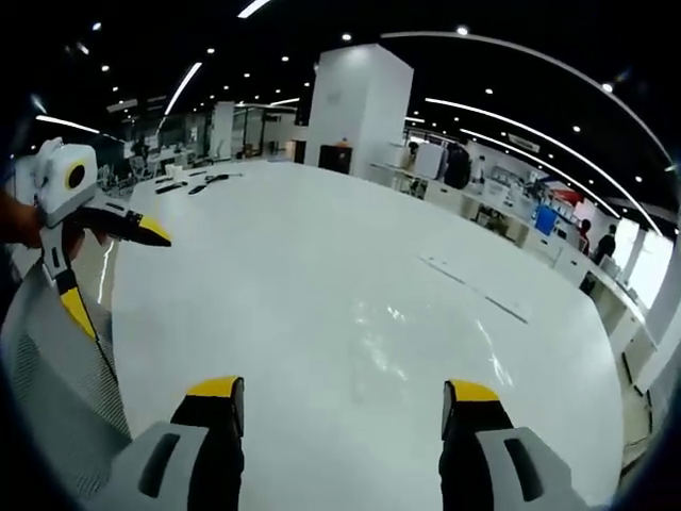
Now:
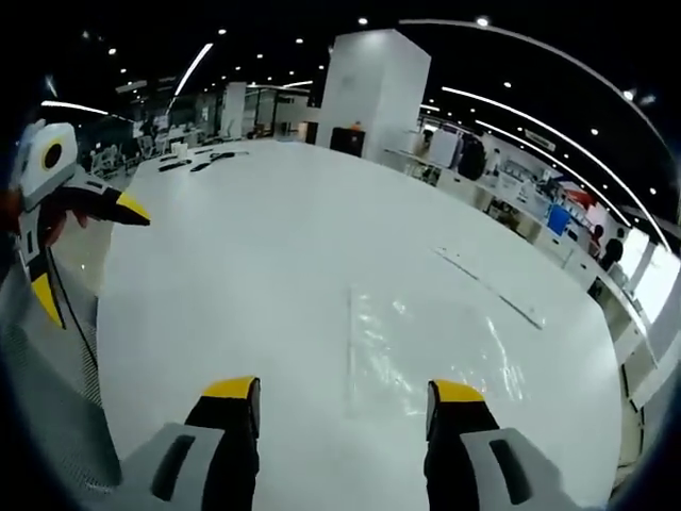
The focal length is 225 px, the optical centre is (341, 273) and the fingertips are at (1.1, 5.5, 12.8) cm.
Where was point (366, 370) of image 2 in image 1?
[367, 368]
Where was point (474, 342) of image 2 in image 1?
[466, 342]
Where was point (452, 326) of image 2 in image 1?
[443, 327]
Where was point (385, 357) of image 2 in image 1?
[384, 358]
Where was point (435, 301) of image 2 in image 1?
[426, 306]
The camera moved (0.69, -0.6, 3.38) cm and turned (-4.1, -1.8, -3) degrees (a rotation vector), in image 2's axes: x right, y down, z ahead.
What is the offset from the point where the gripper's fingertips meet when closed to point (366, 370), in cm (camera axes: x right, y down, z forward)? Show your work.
In image 1: (367, 368)
Lens distortion: small
With the camera's turn undone = (367, 368) rotated by (4.1, 1.8, 3) degrees = (369, 351)
Disparity in y = 351 - 370 = -19 px
Pixels from centre = 351 - 273 = 78 px
Depth = (focal length × move down - pixels from centre × move ahead) / disparity = (225 × (-0.6) - 78 × 3.38) / (-19) = (-135 - 263.64) / (-19) = -398.64 / (-19) = 21.0 cm
Right of the camera ≈ 2.5 cm
Down from the camera ≈ 9.7 cm
Offset = (right, down, depth) - fingertips = (2.5, 9.7, 21.0) - (1.1, 5.5, 12.8) = (1.4, 4.2, 8.2) cm
Would closing now pinch that exact spot? no
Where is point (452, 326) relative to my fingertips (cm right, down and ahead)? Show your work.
In image 1: (443, 327)
Lens distortion: too large to triangulate
Estimated depth ≈ 28.0 cm
Right of the camera ≈ 15.5 cm
Down from the camera ≈ 7.4 cm
Offset = (right, down, depth) - fingertips = (15.5, 7.4, 28.0) - (1.1, 5.5, 12.8) = (14.4, 1.9, 15.2) cm
Would closing now pinch that exact spot? no
